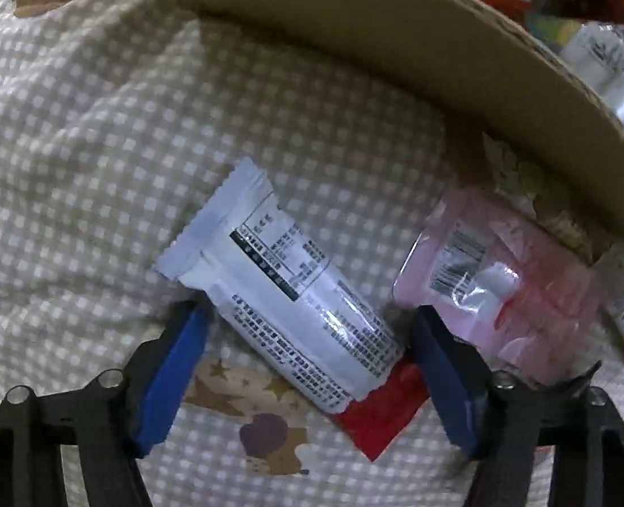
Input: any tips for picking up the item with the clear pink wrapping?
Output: grip gently, avoid crushing it
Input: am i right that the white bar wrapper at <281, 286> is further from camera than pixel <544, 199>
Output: no
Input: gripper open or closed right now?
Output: open
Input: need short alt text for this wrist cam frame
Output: Gripper over snack-like packets on checked cloth
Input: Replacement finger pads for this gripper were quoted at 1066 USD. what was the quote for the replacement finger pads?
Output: The finger pads were quoted at 1066 USD.
